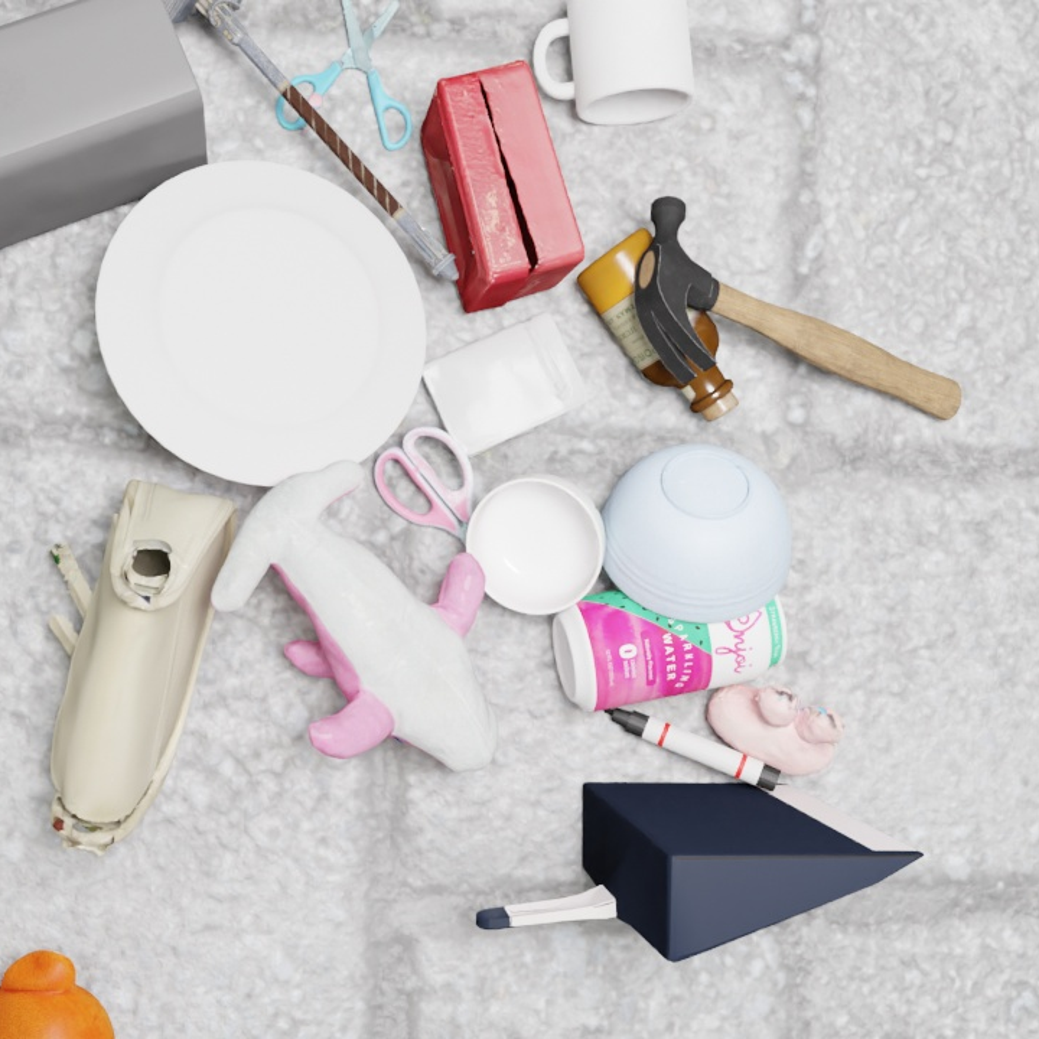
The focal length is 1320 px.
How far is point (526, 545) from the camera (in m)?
0.97
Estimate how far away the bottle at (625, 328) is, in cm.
103.8
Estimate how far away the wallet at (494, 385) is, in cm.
103.8
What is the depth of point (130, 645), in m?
0.86
